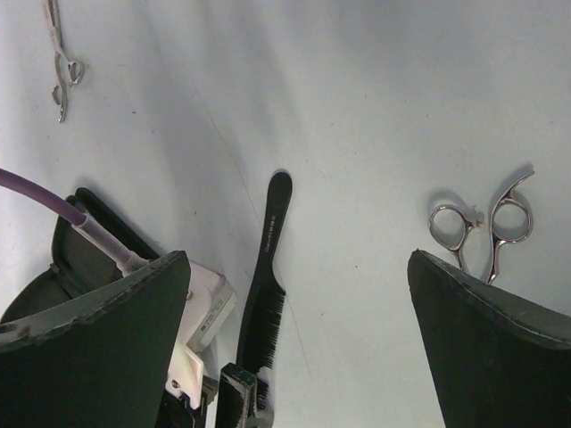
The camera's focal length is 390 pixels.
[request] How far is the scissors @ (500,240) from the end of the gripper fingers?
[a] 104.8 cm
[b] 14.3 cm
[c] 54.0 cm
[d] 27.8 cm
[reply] b
